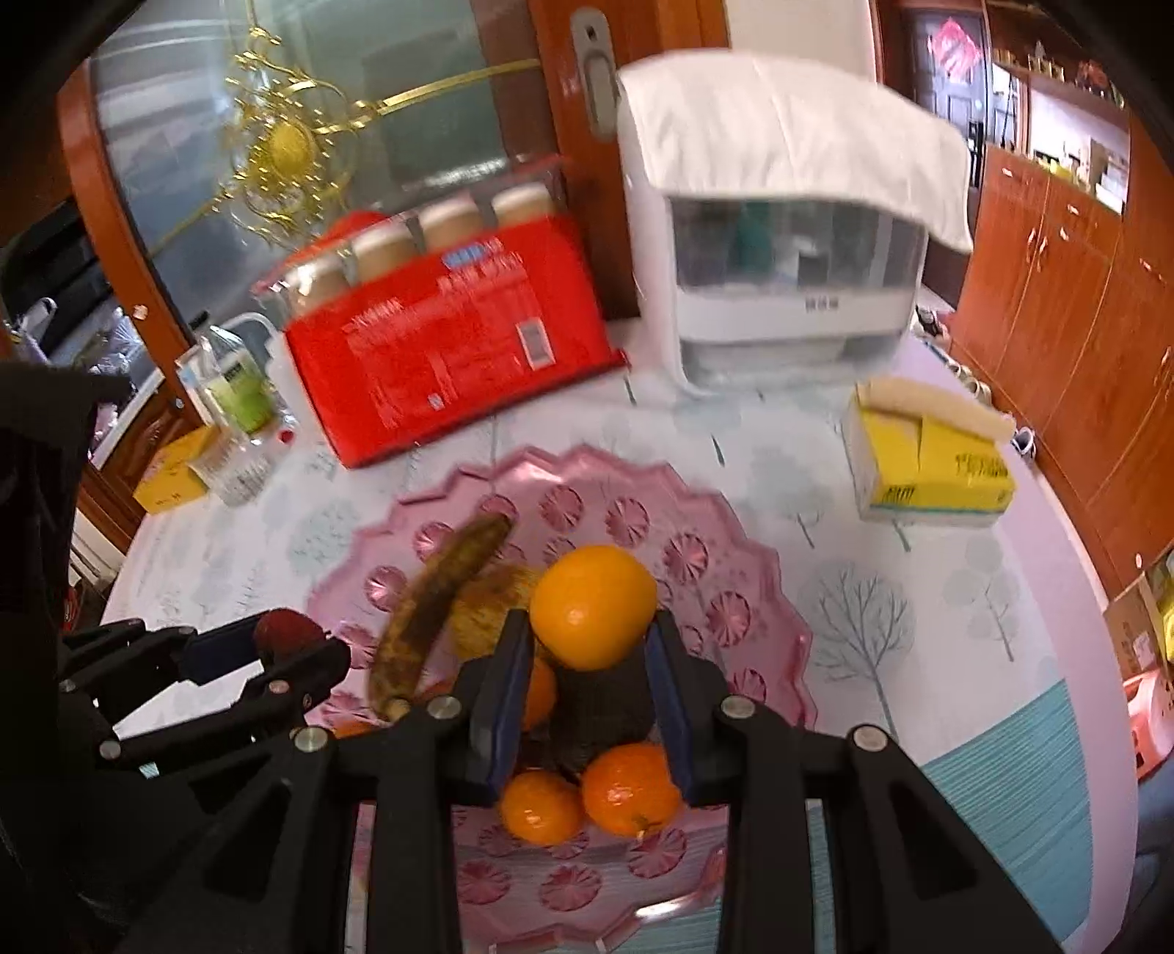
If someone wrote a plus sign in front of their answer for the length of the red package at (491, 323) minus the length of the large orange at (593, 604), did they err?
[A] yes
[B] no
[B]

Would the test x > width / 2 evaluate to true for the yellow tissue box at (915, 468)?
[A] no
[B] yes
[B]

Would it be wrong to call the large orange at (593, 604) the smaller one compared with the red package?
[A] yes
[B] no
[B]

